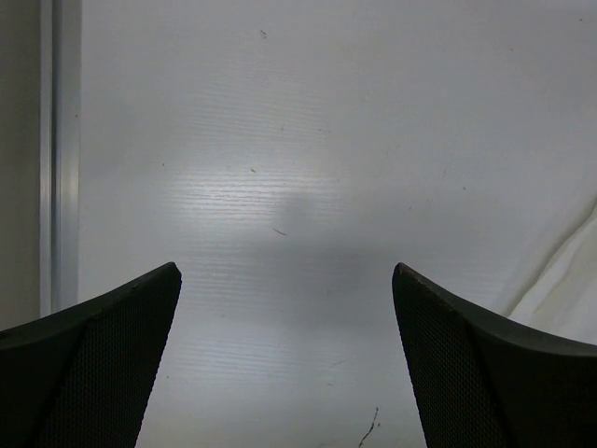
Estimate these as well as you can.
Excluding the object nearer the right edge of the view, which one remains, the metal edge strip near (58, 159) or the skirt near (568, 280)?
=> The metal edge strip
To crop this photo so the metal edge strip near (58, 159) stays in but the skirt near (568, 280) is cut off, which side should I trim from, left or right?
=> Right
